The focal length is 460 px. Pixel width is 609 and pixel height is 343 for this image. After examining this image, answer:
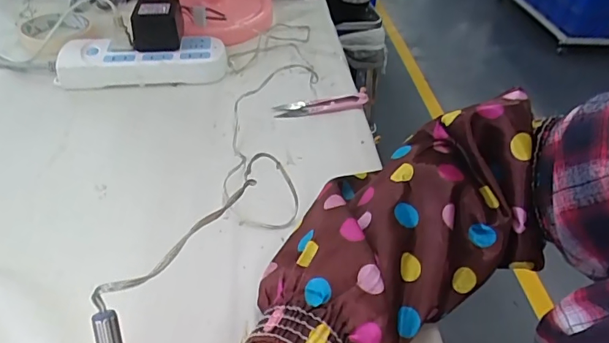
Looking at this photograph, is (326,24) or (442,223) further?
(326,24)

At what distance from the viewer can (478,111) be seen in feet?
0.984

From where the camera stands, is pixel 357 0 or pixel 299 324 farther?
pixel 357 0

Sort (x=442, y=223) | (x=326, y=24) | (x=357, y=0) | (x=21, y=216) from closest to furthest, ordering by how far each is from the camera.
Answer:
(x=442, y=223), (x=21, y=216), (x=326, y=24), (x=357, y=0)

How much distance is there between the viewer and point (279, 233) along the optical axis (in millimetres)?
363

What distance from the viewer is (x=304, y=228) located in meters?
0.320

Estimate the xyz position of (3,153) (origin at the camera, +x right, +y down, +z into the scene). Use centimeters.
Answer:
(-29.0, -1.7, 44.4)

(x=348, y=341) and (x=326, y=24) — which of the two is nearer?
(x=348, y=341)

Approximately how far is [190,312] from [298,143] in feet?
0.645

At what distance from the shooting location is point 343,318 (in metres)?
0.244

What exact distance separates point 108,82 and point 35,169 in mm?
139

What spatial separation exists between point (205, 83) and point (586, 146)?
397 millimetres

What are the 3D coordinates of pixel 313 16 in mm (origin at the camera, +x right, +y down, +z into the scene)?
(14, -232, 690)

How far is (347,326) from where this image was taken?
0.798ft

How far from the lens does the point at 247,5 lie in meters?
0.732

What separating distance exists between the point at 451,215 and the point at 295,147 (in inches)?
7.66

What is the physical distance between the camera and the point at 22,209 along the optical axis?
38.4 cm

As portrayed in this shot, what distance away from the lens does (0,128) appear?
1.544 ft

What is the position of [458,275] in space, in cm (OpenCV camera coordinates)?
(10.1, 6.9, 30.3)

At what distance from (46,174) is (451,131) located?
1.164ft

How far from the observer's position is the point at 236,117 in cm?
46.4

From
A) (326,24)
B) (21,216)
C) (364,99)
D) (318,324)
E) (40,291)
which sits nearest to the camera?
(318,324)

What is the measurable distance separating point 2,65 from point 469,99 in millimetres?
1893
